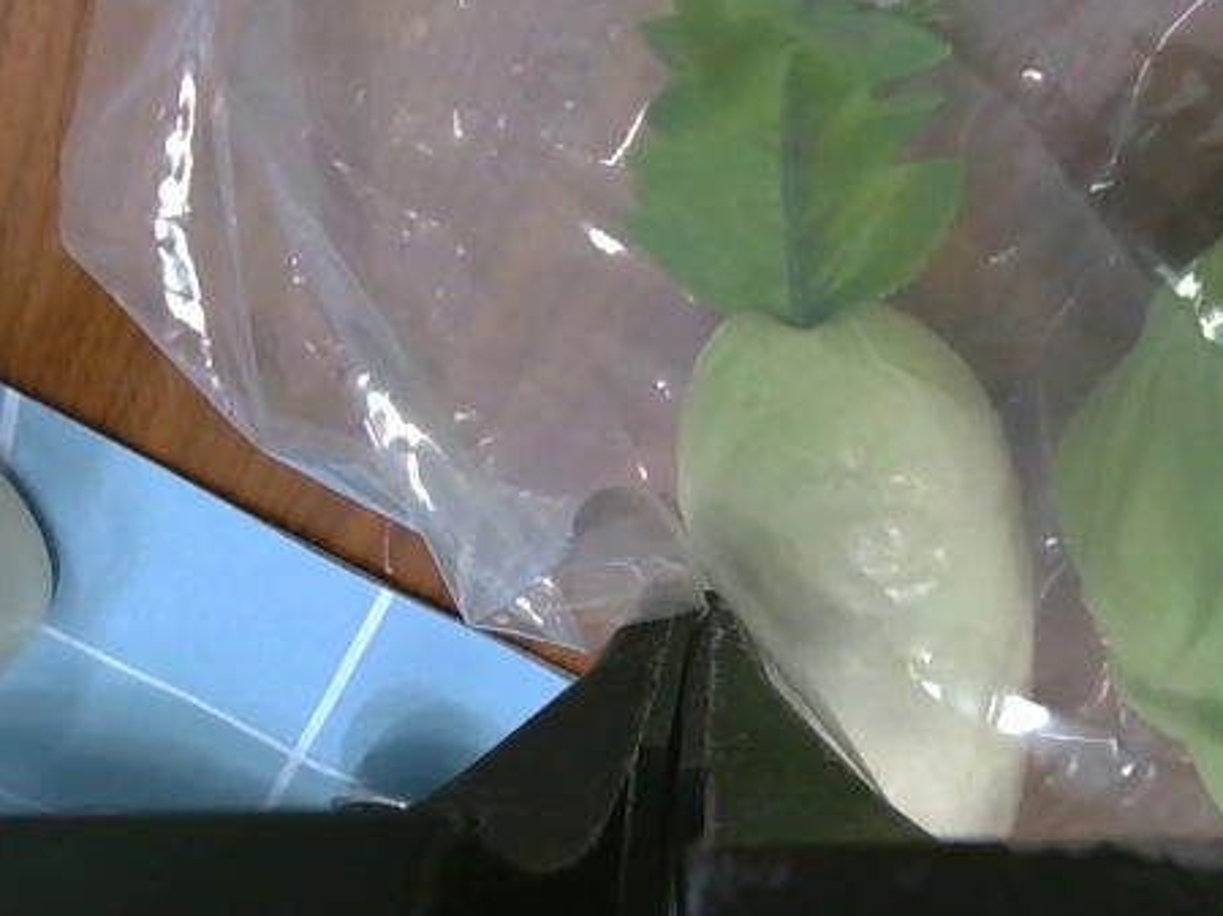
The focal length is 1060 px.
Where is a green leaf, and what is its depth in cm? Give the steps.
Position in the image: (797, 175)
Edges: (674, 80), (935, 97)
Apparent size = sqrt((935 - 674)^2 + (97 - 80)^2) = 262 px
True size ≈ 3.4 cm
Distance from the camera = focal length * true size / apparent size = 1060 * 3.4 / 262 = 13.8 cm
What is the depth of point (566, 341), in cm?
16.8
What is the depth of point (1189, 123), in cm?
14.3
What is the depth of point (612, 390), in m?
0.169
